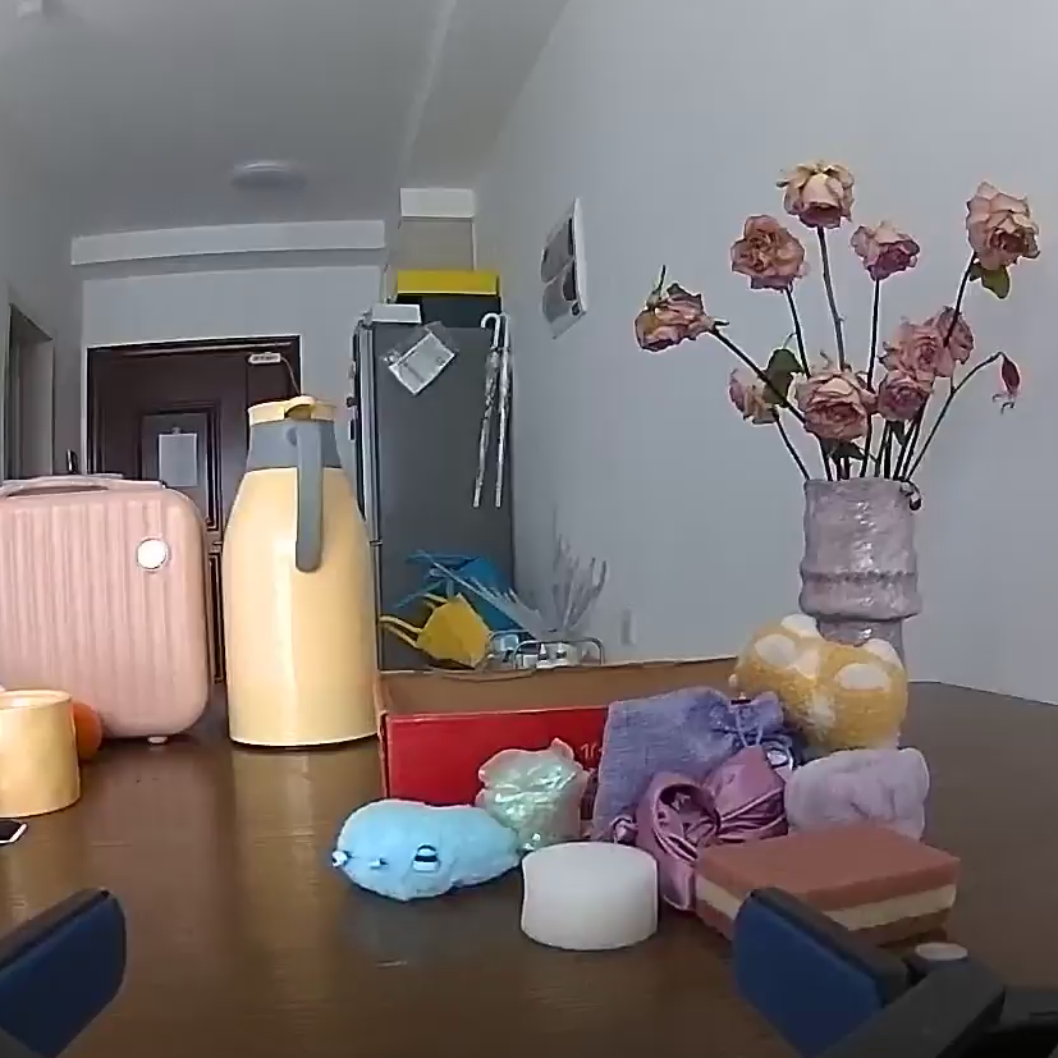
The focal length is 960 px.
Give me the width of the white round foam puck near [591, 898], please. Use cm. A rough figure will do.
6 centimeters.
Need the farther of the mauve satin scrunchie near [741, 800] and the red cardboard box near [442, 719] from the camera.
The red cardboard box.
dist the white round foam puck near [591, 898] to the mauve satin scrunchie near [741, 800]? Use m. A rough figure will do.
0.13 meters.
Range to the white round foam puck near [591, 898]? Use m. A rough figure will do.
0.38 meters.
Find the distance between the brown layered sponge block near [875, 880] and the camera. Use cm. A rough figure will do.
35 centimeters.
